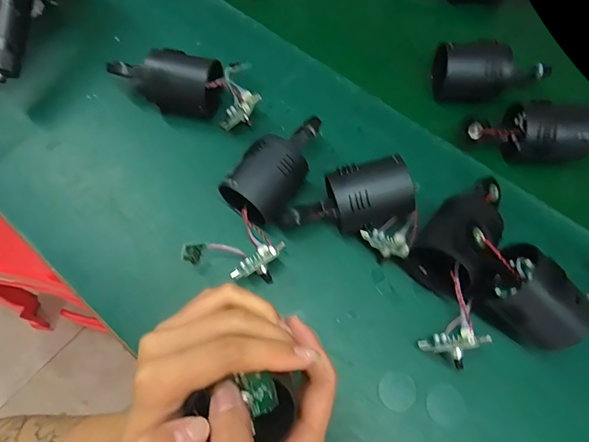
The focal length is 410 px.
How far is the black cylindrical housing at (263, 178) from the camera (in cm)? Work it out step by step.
Endpoints: (315, 116), (240, 211)
Real span ≈ 11.2 cm
Span in the image = sqrt((315 - 240)^2 + (211 - 116)^2) = 121 px
Distance = focal length * real span / span in the image = 410 * 11.2 / 121 = 38.0 cm
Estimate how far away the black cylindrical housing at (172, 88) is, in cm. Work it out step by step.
Endpoints: (107, 72), (221, 87)
Real span ≈ 11.7 cm
Span in the image = sqrt((221 - 107)^2 + (87 - 72)^2) = 115 px
Distance = focal length * real span / span in the image = 410 * 11.7 / 115 = 41.7 cm
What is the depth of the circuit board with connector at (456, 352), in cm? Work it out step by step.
Endpoints: (416, 343), (491, 339)
Real span ≈ 6.0 cm
Span in the image = sqrt((491 - 416)^2 + (343 - 339)^2) = 75 px
Distance = focal length * real span / span in the image = 410 * 6.0 / 75 = 32.8 cm
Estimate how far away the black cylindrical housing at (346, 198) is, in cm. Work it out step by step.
Endpoints: (277, 222), (415, 190)
Real span ≈ 12.5 cm
Span in the image = sqrt((415 - 277)^2 + (222 - 190)^2) = 142 px
Distance = focal length * real span / span in the image = 410 * 12.5 / 142 = 36.1 cm
